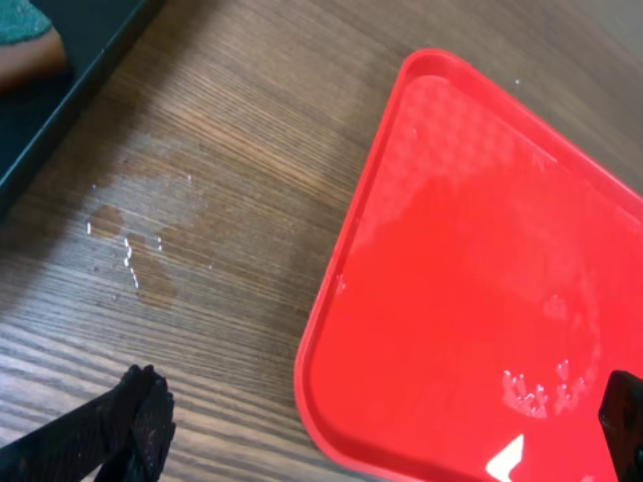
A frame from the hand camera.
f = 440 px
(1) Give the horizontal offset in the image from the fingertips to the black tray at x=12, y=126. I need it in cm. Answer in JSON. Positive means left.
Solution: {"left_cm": 16.8}
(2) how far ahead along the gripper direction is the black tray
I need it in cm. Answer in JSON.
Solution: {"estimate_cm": 12.6}
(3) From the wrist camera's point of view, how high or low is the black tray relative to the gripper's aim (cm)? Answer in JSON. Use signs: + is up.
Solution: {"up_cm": 3.4}
